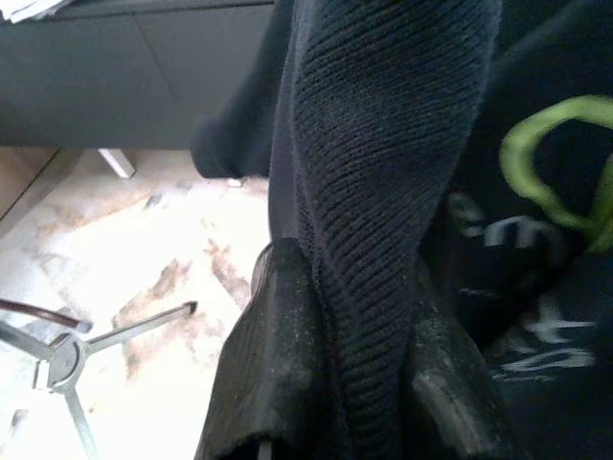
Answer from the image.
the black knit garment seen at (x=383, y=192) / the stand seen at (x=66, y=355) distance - 613mm.
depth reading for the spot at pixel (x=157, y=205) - 1091mm.
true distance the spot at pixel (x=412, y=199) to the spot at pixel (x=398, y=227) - 5mm.
